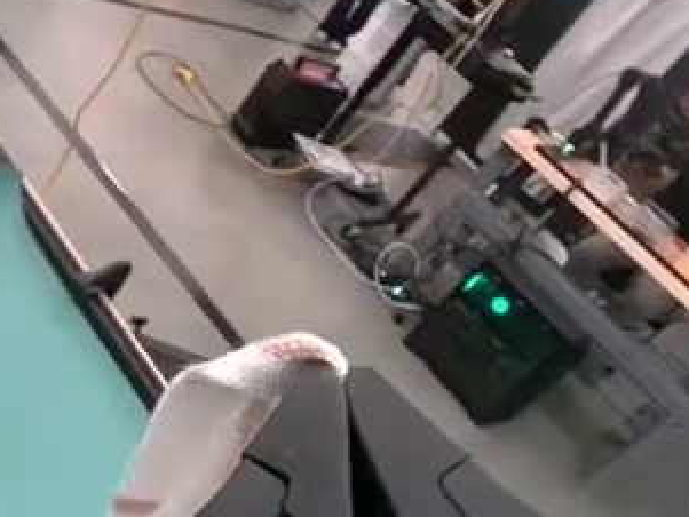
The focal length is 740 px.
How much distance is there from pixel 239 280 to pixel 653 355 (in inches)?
63.03

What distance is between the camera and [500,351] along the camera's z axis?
2937mm

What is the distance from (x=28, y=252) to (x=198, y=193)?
2.353 metres

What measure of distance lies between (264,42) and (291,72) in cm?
147.9

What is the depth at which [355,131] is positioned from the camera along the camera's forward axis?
399.4 cm

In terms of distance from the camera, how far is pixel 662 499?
11.085 ft

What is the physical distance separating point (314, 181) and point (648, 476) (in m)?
2.084

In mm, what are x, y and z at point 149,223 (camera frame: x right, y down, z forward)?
(-726, -132, 2680)

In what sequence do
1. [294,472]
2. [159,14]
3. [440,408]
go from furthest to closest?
[159,14], [440,408], [294,472]

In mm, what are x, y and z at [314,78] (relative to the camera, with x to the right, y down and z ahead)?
(-158, -891, 3687)

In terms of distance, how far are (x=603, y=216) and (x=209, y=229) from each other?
58.74 inches

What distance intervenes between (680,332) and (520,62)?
126.0 cm

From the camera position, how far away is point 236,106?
4.045 meters

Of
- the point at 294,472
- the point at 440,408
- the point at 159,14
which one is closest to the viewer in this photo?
the point at 294,472

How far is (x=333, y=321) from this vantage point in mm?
2951

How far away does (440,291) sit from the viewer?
333.1 centimetres

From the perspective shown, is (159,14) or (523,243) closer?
(523,243)

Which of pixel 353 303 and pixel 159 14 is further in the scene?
pixel 159 14

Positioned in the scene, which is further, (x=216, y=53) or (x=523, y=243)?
(x=216, y=53)

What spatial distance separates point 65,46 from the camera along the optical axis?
11.041ft

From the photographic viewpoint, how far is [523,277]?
2.996m

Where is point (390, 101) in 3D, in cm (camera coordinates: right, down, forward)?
(22.7, -82.4, 395.1)

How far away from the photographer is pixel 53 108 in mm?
2884
